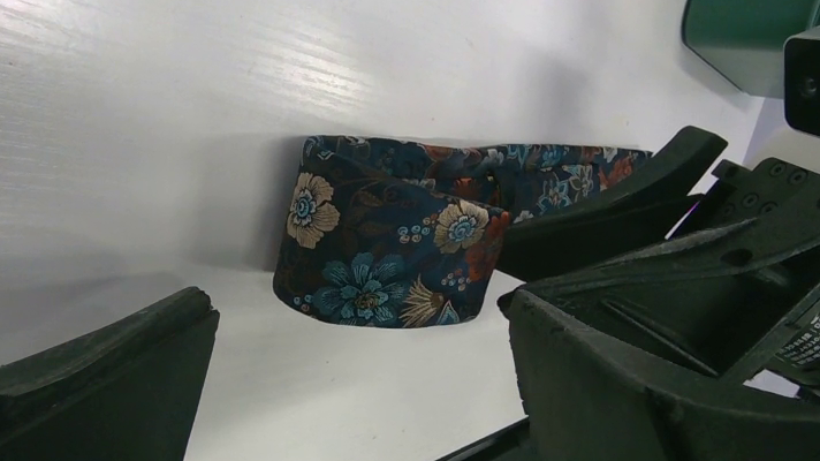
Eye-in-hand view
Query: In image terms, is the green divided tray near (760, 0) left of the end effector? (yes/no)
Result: no
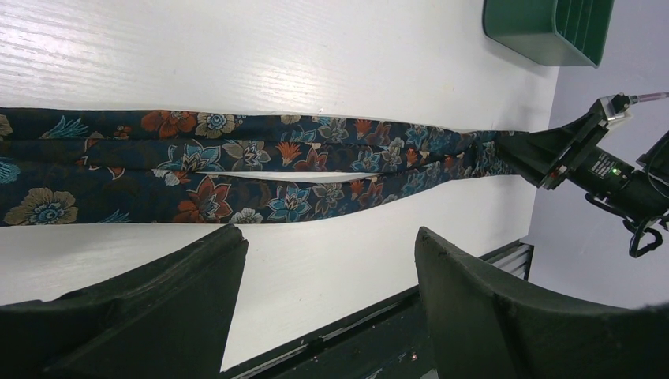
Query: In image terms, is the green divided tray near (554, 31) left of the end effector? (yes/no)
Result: no
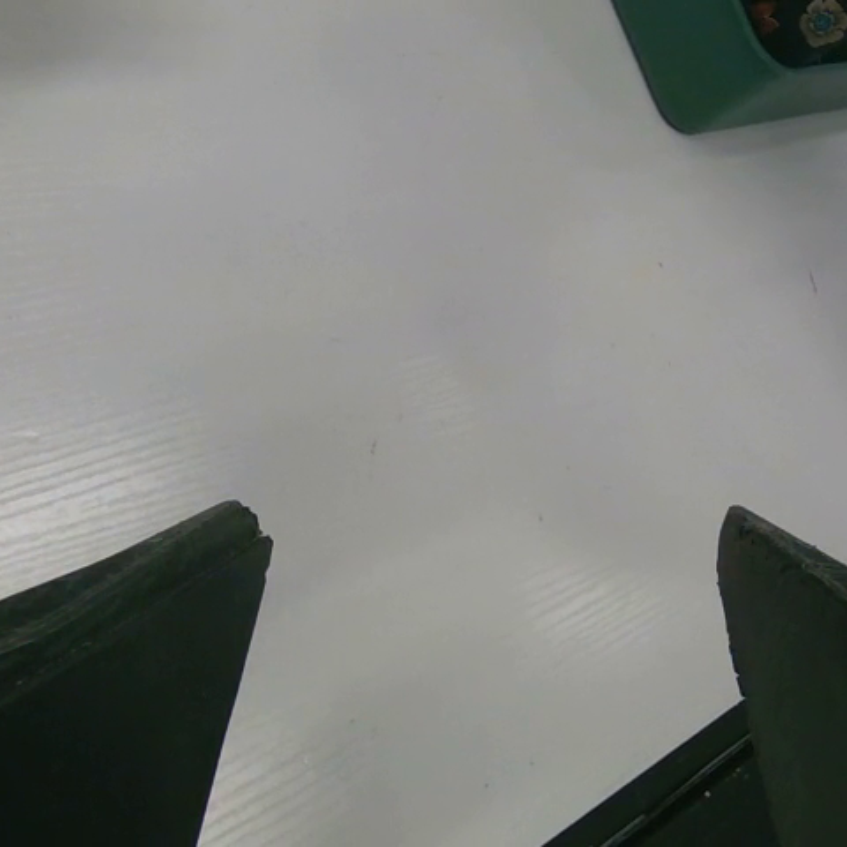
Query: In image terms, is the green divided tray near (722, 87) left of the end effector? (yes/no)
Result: no
